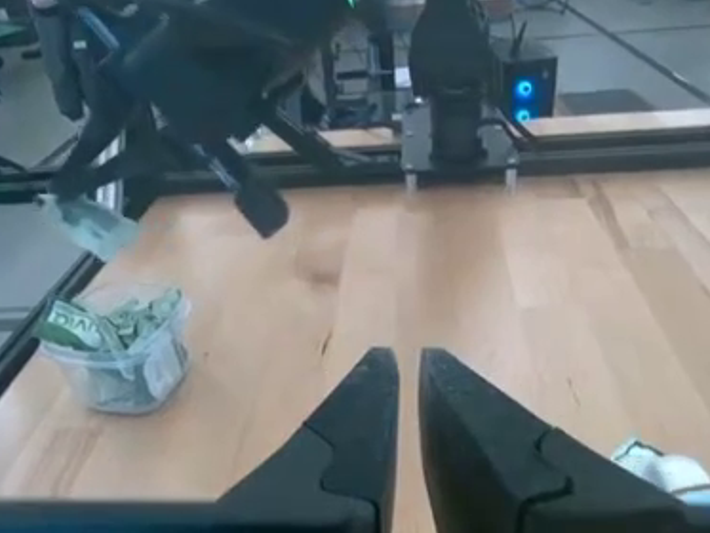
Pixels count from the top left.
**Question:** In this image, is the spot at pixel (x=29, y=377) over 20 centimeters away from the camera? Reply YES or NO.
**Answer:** YES.

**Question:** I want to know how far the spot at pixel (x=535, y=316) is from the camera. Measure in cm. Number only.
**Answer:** 46.0

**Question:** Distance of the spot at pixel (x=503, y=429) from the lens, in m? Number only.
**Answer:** 0.074

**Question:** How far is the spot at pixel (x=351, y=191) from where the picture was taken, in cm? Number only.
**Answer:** 69.2

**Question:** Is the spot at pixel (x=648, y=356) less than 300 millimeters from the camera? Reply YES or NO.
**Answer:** NO.

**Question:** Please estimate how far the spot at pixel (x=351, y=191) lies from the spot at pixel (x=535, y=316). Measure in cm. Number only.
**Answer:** 29.6

